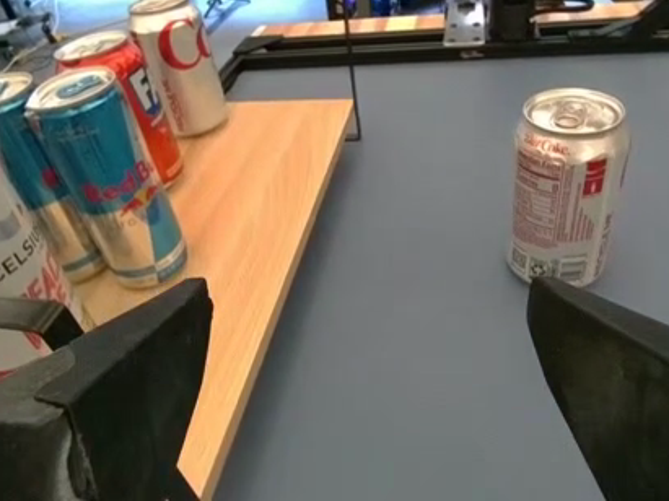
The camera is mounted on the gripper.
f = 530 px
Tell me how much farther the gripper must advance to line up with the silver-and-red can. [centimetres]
19.5 centimeters
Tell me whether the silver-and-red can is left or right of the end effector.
Right
